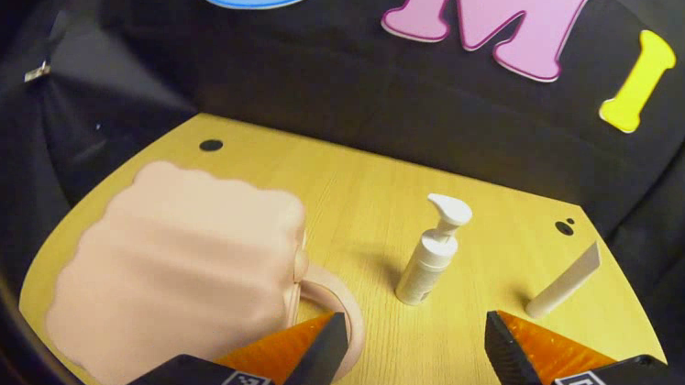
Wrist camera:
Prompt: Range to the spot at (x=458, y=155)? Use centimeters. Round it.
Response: It's about 62 centimeters away.

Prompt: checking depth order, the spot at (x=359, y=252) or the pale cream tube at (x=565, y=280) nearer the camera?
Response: It's the pale cream tube at (x=565, y=280).

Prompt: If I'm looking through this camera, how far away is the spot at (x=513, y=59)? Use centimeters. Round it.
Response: Roughly 41 centimeters from the viewpoint.

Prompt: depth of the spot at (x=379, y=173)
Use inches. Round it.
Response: The depth is 25 inches.

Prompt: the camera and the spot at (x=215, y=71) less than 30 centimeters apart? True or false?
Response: False

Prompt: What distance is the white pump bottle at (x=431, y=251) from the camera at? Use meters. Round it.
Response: 0.30 meters from the camera.

